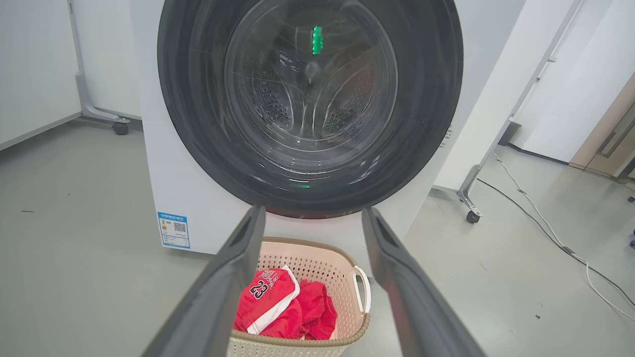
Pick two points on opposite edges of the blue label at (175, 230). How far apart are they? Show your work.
True span ≈ 6.7 cm
Opposite edges: (160, 232), (188, 229)
Span in the image = √((188 - 160)² + (232 - 229)²) = 28 px
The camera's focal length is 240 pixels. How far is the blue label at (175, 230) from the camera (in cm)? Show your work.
Distance = focal length × true span / span in the image = 240 × 6.7 / 28 = 57.4 cm
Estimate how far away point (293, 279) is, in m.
0.51
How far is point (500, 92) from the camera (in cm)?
91.9
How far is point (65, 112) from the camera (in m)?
0.88
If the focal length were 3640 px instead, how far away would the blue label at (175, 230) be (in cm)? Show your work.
Distance = focal length × true span / span in the image = 3640 × 6.7 / 28 = 871.0 cm
